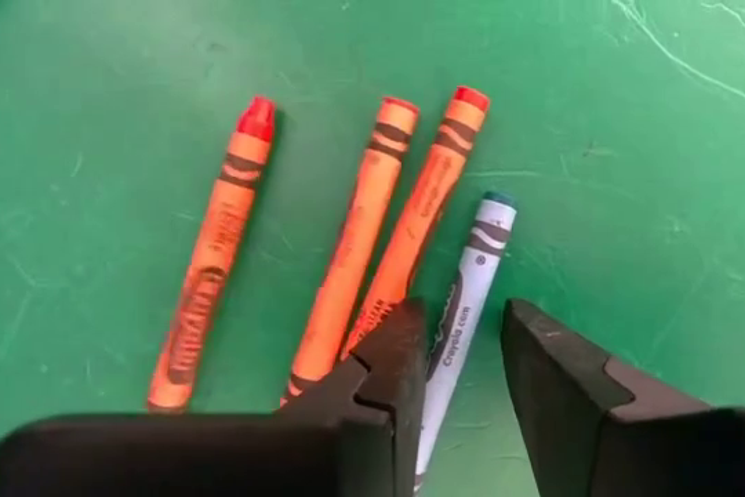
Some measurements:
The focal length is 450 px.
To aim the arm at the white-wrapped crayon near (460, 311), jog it 0.4 cm to the left and 0.6 cm up.
